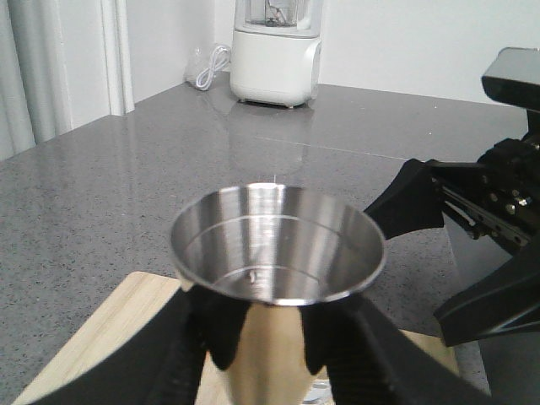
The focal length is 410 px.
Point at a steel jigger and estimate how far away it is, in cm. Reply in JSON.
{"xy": [271, 252], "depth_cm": 11.8}
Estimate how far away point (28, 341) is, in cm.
31.7
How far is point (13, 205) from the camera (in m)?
0.492
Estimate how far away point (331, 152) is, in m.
0.752
